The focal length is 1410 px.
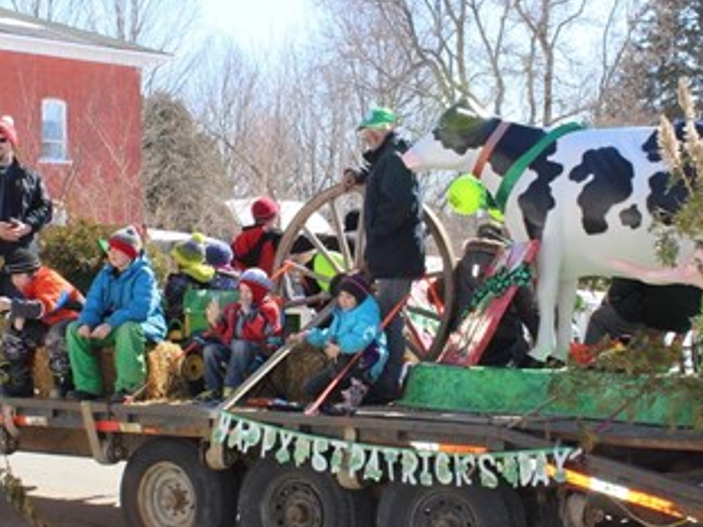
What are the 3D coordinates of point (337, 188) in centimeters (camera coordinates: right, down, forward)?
(-9, -50, 937)

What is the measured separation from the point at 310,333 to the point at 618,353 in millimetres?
1938

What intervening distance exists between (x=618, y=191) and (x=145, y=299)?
3.06 meters

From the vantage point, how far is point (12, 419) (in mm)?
9309

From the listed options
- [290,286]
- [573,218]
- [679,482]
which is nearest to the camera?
[679,482]

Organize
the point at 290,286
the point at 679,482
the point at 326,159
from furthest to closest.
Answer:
the point at 326,159 → the point at 290,286 → the point at 679,482

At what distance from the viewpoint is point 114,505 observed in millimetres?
11017

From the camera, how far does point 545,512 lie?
7506mm

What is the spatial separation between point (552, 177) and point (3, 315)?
397 cm

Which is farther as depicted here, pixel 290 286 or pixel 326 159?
pixel 326 159

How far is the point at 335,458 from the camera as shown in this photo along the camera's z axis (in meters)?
7.80

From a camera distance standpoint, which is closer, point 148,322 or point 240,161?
point 148,322

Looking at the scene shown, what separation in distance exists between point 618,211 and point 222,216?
25.1 meters

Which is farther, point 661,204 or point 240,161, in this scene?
point 240,161

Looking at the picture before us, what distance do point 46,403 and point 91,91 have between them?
2660 cm

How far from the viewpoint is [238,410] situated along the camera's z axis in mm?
8245

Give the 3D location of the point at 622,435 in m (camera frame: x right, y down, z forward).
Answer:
(1.37, 0.87, 7.16)

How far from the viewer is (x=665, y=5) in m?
38.4

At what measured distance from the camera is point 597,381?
739 cm

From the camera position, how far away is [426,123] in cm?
3496

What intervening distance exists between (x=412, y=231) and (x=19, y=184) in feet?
10.5

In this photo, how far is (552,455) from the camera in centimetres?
719

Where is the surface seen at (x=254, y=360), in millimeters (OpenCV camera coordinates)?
(-603, 603, 8759)
